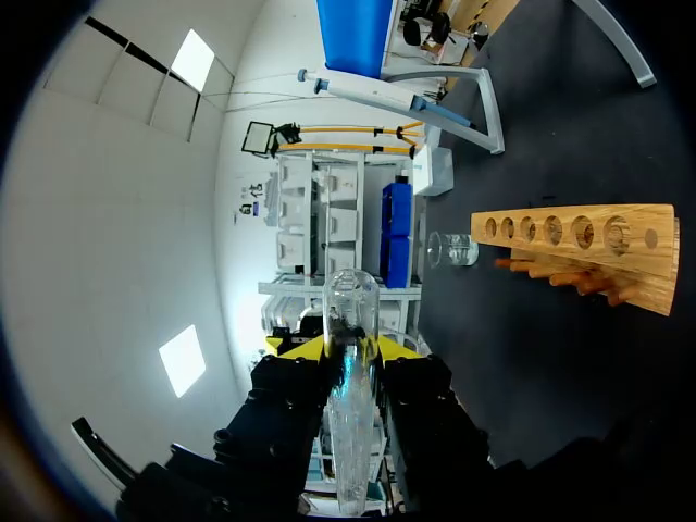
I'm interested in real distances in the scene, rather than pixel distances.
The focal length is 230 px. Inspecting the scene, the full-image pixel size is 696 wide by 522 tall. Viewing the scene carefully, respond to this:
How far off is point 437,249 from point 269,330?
6.440ft

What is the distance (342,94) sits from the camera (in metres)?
0.225

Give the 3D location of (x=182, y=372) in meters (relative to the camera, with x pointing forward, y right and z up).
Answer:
(1.565, -1.682, -1.170)

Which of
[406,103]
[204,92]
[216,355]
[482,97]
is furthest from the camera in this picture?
[216,355]

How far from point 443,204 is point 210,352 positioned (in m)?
2.877

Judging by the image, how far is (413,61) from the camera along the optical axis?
1982 mm

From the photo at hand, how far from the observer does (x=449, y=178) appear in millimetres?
477

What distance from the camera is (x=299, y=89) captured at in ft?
7.038

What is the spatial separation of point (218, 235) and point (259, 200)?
68.3cm

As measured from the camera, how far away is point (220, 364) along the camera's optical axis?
2.372 metres

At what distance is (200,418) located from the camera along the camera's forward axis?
5.550 ft

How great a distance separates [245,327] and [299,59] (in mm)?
3491

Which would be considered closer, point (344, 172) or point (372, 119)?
point (344, 172)

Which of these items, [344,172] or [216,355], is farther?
[216,355]

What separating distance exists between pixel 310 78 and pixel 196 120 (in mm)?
2450

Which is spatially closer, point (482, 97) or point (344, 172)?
point (482, 97)

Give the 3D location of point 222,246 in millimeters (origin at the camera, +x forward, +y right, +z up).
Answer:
(2401, -1538, 89)

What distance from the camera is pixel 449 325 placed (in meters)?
0.486

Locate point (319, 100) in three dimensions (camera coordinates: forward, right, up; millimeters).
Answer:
(2150, -377, 1723)

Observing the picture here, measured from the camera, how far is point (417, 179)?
0.553 metres

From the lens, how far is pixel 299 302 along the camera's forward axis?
7.019 ft

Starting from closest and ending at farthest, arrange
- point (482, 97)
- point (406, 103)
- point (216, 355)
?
point (406, 103), point (482, 97), point (216, 355)

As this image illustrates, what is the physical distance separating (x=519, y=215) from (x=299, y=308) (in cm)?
207.6
